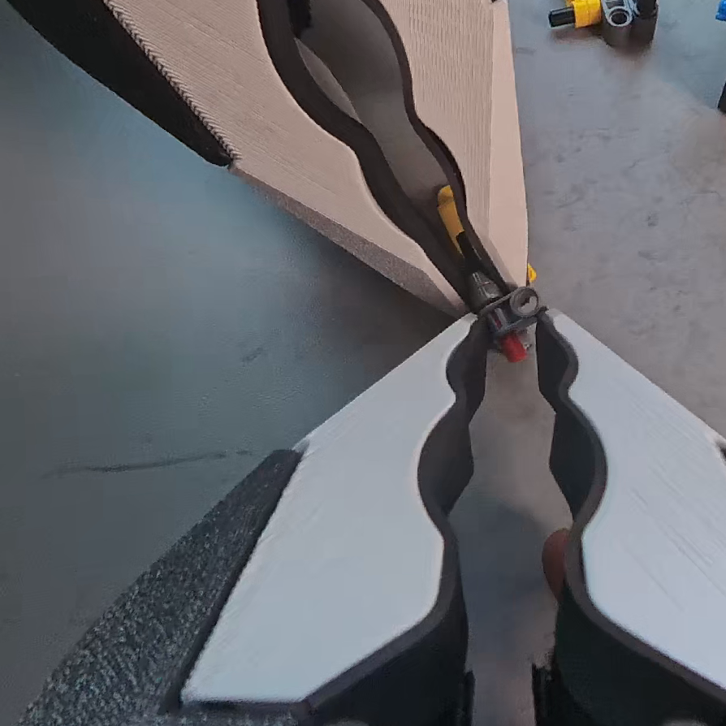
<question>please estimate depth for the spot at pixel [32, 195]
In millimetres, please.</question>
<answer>Maybe 222mm.</answer>
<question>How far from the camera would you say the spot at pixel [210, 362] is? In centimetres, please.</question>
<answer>Its depth is about 18.8cm.</answer>
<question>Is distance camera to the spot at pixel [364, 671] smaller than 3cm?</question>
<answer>No</answer>
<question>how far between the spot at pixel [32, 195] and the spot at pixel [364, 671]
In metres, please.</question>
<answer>Roughly 0.196m in a straight line.</answer>
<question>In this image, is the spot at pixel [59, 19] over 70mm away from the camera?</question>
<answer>Yes</answer>
